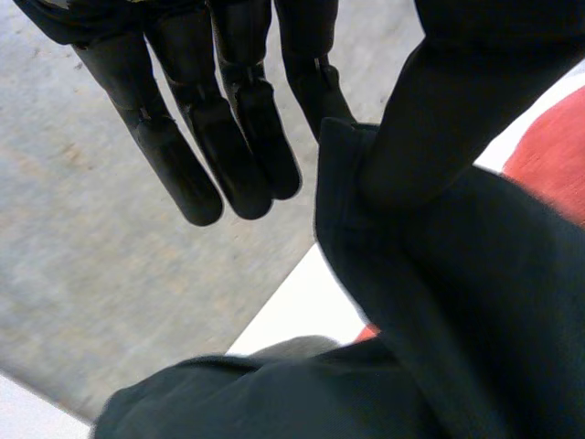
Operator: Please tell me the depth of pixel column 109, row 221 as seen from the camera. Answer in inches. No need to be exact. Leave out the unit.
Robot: 23
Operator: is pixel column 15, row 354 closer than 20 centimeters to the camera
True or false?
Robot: False.
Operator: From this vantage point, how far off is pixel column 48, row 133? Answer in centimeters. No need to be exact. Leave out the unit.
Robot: 54
